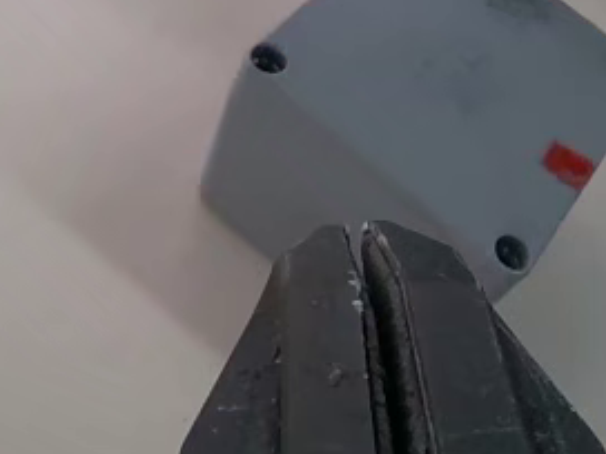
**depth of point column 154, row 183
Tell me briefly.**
It's roughly 221 millimeters from the lens.

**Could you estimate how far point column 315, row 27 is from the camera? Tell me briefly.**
185 millimeters, roughly.

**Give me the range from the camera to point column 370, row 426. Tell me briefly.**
The depth is 65 millimeters.

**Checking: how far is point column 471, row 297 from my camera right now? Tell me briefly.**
Its depth is about 76 millimeters.

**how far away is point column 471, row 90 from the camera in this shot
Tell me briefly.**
About 190 millimeters.

